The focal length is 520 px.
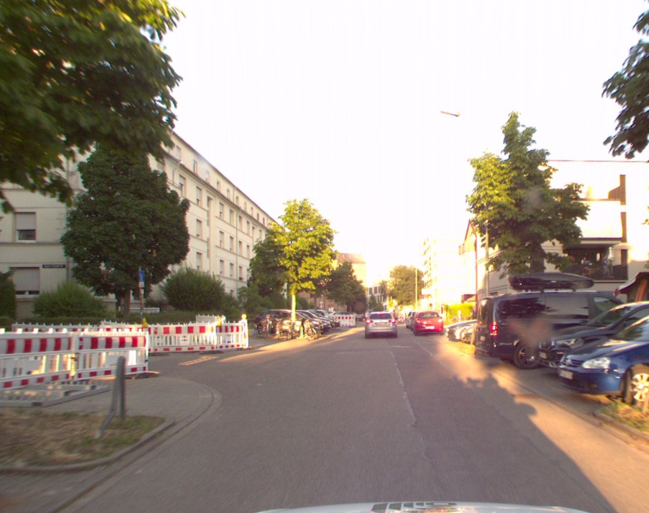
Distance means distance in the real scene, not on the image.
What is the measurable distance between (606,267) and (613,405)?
3419 cm

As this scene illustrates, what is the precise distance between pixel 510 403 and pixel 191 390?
6.36 m

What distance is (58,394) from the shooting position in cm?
925

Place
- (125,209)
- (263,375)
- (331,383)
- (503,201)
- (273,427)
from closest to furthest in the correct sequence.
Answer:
(273,427), (331,383), (263,375), (503,201), (125,209)

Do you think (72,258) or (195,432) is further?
(72,258)

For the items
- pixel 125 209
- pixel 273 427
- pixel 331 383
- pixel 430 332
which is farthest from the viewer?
pixel 430 332

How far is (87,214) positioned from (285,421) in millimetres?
23857

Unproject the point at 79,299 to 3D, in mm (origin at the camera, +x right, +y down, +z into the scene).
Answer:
(-10459, 1981, 24667)

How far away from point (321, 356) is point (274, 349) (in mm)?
5014

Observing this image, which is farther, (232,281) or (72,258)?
(232,281)

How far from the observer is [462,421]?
22.2 feet

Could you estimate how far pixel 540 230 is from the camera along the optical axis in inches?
651

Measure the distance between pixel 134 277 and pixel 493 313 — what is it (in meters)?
19.7

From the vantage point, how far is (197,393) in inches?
407

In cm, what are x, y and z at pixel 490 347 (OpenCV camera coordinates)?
(419, 227, 1256)

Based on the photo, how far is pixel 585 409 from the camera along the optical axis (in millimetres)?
7393

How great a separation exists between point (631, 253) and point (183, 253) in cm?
3157

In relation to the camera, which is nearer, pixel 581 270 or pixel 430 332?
pixel 430 332

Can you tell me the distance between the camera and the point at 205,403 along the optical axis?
9200 millimetres

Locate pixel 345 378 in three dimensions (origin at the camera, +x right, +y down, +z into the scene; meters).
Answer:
(0.51, 2.75, 11.79)

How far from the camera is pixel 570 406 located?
7.64m

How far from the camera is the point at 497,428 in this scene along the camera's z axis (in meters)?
6.35

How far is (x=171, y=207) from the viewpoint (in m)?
28.5
